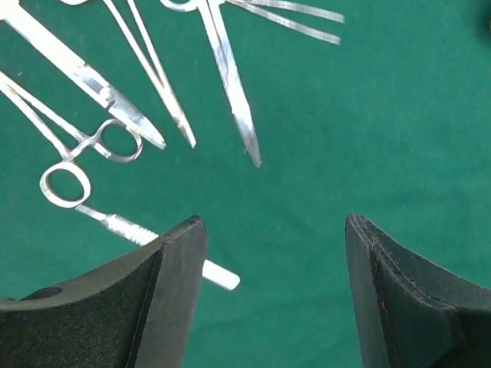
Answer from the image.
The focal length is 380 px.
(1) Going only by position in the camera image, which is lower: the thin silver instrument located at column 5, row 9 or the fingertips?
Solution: the fingertips
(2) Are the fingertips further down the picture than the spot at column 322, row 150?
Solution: yes
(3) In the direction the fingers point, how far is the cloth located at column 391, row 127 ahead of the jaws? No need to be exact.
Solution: 14 cm
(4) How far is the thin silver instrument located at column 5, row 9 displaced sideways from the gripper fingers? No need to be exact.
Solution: left: 15 cm
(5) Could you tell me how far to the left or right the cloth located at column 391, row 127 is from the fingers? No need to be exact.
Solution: right: 9 cm
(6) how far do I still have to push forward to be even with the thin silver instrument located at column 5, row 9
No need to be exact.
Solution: 12 cm
